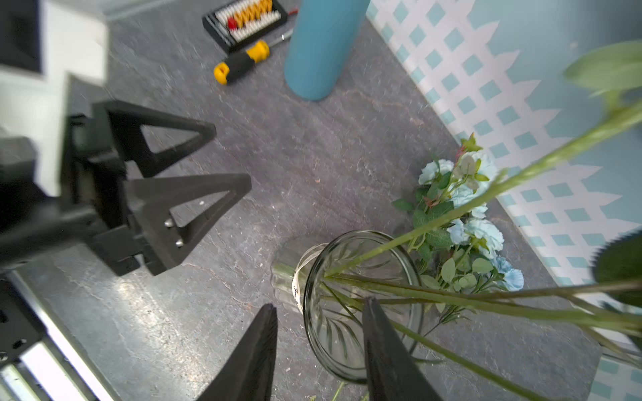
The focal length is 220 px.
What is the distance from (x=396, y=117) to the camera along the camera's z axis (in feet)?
1.596

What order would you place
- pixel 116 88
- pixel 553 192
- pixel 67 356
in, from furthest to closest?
pixel 553 192, pixel 116 88, pixel 67 356

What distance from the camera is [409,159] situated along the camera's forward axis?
475 mm

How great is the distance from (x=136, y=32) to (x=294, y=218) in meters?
0.379

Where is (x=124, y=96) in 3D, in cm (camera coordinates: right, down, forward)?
(-29.0, -13.8, 33.9)

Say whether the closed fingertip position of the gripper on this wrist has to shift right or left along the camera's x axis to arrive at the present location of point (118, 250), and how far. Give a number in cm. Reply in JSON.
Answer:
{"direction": "left", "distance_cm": 12.3}

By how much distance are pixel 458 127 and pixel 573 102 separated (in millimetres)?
186

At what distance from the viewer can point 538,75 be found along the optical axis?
1.306 feet

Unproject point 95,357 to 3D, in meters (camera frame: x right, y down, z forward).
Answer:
(-0.269, 0.186, 0.273)

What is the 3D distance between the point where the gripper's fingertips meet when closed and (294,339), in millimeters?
295

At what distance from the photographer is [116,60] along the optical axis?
0.345 m

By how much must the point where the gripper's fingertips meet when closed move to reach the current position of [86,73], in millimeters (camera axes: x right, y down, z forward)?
(-112, -105, 13)

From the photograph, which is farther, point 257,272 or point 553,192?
point 553,192

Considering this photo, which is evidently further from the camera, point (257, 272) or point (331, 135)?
point (331, 135)

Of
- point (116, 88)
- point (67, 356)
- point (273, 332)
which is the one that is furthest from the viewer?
point (116, 88)

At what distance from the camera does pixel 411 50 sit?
1.730 ft

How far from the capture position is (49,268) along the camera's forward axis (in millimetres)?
276

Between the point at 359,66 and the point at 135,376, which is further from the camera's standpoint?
the point at 359,66

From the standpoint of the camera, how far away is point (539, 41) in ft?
1.225

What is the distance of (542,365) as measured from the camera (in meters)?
0.476

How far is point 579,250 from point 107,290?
89.1 centimetres

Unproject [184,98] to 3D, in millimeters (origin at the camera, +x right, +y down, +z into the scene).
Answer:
(-213, -145, 364)

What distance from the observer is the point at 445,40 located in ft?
1.531

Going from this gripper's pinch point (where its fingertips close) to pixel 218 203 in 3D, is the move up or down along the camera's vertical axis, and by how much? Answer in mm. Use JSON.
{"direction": "up", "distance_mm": 44}

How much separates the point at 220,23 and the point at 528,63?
54.5 cm

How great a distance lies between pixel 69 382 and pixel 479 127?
2.595 feet

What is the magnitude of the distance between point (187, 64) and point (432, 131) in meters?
0.503
